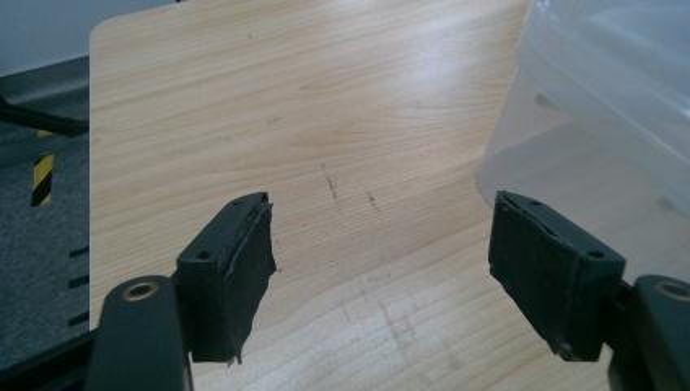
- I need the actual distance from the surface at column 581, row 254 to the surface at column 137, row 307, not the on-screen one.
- 83 mm
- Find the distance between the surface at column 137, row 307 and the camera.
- 61 mm
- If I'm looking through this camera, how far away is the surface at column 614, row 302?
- 67 mm
